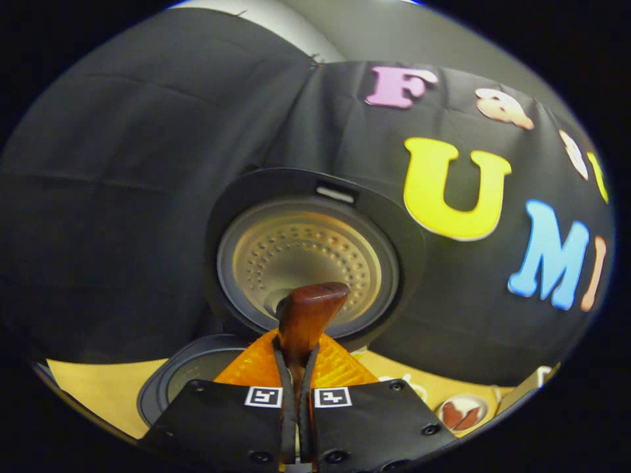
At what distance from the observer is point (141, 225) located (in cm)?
59.5

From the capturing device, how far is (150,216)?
625 mm

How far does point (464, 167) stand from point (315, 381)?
0.659m

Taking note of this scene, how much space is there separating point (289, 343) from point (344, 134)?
0.727 m

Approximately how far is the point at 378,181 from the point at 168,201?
2.577 feet

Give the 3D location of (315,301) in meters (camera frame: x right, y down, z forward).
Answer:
(0.000, 0.035, 0.095)

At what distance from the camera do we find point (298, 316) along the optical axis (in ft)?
0.310

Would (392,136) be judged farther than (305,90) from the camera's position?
No

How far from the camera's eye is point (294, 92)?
82.2 cm

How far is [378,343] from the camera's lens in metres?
0.539

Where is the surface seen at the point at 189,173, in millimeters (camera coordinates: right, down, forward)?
(-542, -321, 761)

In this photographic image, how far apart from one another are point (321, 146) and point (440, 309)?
747 millimetres

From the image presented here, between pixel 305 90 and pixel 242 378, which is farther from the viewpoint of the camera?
pixel 305 90

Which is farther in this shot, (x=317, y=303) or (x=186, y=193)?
(x=186, y=193)

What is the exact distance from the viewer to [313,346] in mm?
106

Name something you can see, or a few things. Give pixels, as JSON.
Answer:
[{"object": "lid", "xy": [307, 256]}]

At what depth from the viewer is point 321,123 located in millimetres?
745

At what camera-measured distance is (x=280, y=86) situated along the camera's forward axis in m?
0.792
